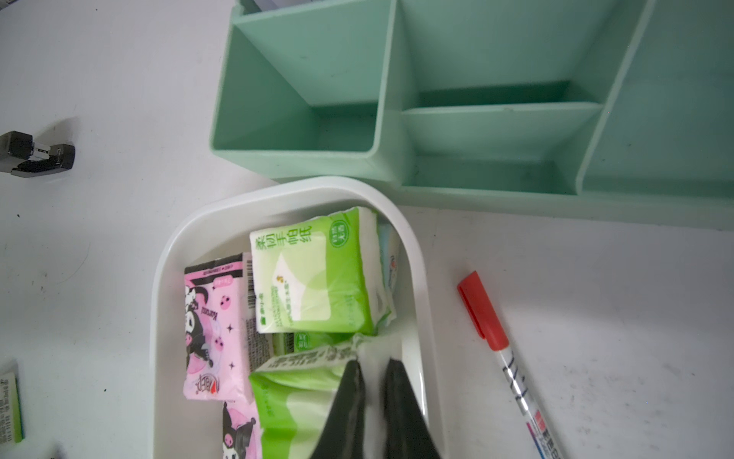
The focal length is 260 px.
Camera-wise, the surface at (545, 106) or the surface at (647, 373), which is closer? The surface at (545, 106).
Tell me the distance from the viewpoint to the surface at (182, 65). 0.26 meters.
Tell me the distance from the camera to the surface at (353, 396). 0.08 meters.
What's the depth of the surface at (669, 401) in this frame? 0.13 meters.
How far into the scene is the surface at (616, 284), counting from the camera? 0.14 meters.
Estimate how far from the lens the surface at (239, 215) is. 0.15 meters.
